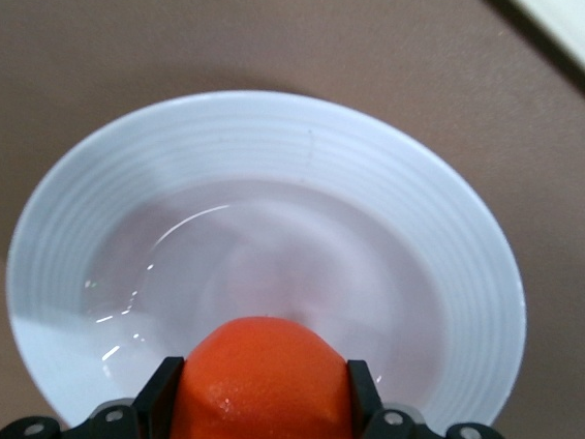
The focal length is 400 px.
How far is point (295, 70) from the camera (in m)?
0.151
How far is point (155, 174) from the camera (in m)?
0.151
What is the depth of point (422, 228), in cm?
15.1
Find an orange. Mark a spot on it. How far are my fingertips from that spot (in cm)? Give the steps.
Where the fingertips would meet: pixel (265, 391), depth: about 16.4 cm
Orange: pixel (263, 415), depth: about 12.5 cm
Ahead = object depth - fingertip depth = 12.5 - 16.4 = -3.9 cm
Right of the fingertips: about 0.2 cm
Down from the fingertips: about -0.7 cm
Total distance = sqrt(ahead^2 + right^2 + down^2) = sqrt((-3.9)^2 + 0.2^2 + (-0.7)^2) = 4.0 cm
